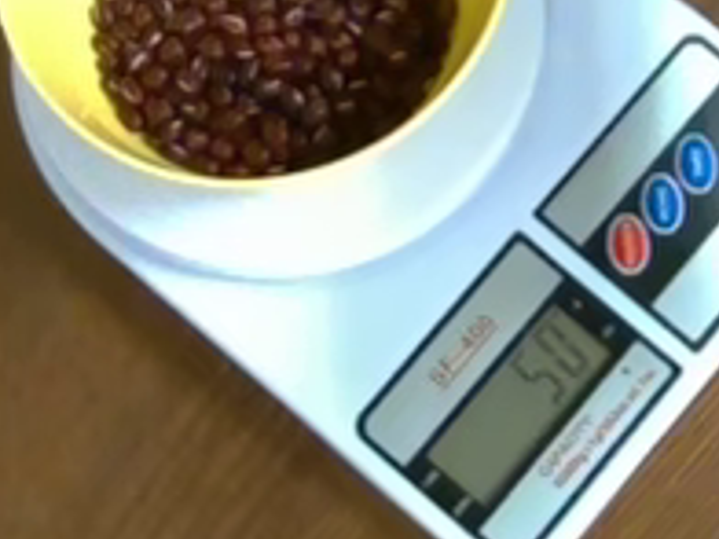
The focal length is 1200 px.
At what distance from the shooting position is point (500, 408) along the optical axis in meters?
0.31

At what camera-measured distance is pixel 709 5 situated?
0.35 metres

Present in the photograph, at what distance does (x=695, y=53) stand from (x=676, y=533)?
0.423 feet

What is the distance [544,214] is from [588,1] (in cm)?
6.1

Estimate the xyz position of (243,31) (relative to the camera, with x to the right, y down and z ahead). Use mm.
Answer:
(-30, -61, 304)

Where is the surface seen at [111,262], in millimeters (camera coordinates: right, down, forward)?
(-72, -2, 340)

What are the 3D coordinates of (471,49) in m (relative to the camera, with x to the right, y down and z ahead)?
(0.024, -0.048, 0.264)

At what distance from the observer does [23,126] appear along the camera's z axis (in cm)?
32.1

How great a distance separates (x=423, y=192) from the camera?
30.7cm

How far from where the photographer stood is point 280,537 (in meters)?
0.32

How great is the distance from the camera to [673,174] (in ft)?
1.05

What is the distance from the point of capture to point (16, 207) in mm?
345

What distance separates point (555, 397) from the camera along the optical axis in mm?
310

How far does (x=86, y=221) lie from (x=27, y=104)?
35mm

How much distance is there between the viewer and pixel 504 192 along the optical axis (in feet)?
1.04

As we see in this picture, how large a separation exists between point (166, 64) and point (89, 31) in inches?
0.87

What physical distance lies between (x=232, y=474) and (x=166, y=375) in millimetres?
34
